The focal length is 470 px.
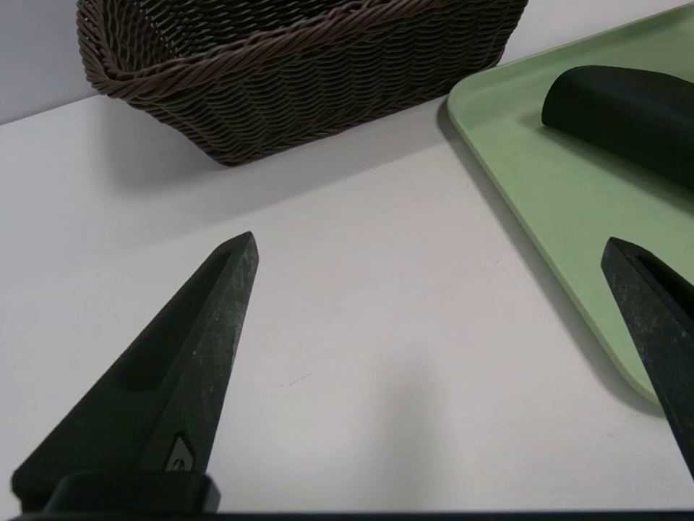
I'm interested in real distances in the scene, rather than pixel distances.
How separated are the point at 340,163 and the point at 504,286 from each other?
0.491 ft

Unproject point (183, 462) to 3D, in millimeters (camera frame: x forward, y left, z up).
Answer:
(78, 26, -33)

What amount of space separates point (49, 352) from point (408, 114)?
285 millimetres

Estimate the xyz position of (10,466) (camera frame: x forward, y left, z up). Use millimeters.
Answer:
(257, 173, -107)

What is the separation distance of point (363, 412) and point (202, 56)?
8.05 inches

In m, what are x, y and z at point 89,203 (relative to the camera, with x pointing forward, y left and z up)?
(0.367, 0.192, 0.042)

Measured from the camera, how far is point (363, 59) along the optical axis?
29.1 cm

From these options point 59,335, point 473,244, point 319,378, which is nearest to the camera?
point 319,378

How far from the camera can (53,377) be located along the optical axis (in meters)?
0.28

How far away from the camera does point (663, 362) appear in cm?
8.9

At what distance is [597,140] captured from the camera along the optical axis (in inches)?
11.04

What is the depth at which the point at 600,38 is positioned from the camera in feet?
1.12

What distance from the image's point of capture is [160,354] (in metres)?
0.08

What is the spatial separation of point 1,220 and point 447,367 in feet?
1.16

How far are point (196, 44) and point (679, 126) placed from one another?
37.7 centimetres

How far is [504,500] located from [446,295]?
4.17 inches

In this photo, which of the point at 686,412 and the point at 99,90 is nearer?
the point at 686,412

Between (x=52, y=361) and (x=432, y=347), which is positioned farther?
(x=52, y=361)

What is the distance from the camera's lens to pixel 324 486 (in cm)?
21.5

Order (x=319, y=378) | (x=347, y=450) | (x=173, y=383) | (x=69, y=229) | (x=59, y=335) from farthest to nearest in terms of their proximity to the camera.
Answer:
(x=69, y=229) > (x=59, y=335) > (x=319, y=378) > (x=347, y=450) > (x=173, y=383)

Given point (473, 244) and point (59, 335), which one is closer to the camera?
point (473, 244)

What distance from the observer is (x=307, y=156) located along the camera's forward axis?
1.140 feet

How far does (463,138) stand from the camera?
315 mm
